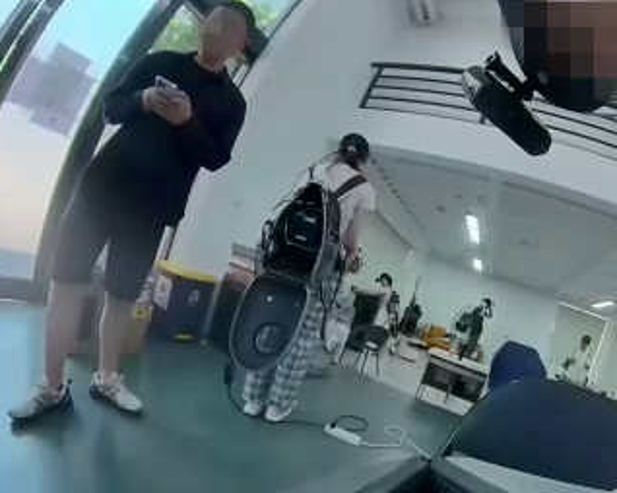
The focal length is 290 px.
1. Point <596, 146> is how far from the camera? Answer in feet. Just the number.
6.5
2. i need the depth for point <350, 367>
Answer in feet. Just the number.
10.0
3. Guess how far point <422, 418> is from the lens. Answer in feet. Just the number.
6.2
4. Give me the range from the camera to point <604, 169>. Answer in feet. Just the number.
5.8
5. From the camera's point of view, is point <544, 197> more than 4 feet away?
yes
